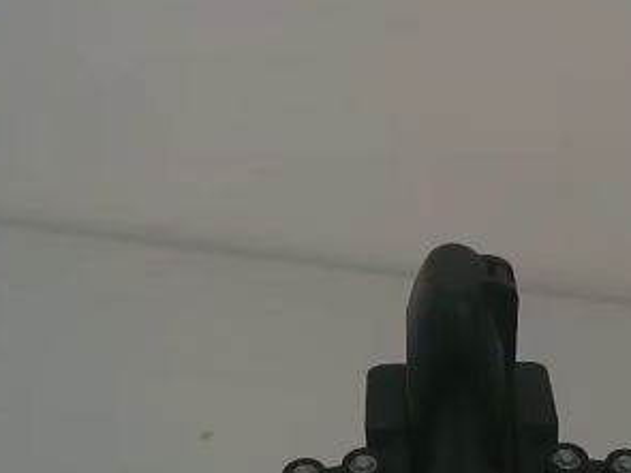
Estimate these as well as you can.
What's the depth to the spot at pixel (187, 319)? Roughly 0.453 meters
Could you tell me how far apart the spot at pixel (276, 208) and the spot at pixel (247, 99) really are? Roughly 0.068 meters
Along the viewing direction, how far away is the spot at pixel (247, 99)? Roughly 0.503 meters
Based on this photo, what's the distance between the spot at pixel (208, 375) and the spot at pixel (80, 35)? Roughly 0.239 meters
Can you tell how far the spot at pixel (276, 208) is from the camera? Roughly 0.522 meters
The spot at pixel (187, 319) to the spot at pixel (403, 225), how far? Roughly 0.133 meters
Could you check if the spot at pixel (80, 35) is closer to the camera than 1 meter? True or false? True
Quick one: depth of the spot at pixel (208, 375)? Roughly 0.414 meters
